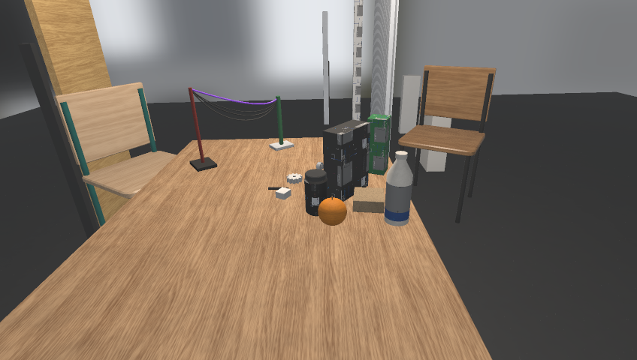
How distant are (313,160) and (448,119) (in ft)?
5.341

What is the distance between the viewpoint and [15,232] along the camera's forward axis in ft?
6.983

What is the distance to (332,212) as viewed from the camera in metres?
0.909

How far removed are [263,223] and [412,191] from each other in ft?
5.689

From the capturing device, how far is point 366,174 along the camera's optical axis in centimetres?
113.9

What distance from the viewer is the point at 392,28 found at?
6.497 ft

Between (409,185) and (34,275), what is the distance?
1919 millimetres

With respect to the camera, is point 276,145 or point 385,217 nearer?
point 385,217

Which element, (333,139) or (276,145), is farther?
(276,145)

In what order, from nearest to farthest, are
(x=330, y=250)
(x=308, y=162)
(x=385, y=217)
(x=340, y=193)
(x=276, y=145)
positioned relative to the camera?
(x=330, y=250)
(x=385, y=217)
(x=340, y=193)
(x=308, y=162)
(x=276, y=145)

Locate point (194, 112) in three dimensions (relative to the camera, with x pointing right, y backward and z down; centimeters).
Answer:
(-45.2, -127.8, -24.9)

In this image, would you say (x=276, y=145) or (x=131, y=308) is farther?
(x=276, y=145)

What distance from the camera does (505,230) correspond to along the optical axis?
2015 millimetres

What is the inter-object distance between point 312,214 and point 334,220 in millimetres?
97

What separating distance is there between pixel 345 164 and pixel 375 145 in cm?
23.3

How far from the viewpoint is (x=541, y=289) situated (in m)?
1.579

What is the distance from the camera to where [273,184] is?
1.202 metres

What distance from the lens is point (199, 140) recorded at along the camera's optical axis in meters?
1.322

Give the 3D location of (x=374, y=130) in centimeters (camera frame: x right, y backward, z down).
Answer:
(19.1, -119.1, -17.0)

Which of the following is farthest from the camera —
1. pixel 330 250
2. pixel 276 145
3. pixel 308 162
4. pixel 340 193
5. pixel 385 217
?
pixel 276 145

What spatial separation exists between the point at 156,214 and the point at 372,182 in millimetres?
689

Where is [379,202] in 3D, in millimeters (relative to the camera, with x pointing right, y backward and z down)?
(174, -990, 65)

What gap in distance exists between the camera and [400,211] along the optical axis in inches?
36.25
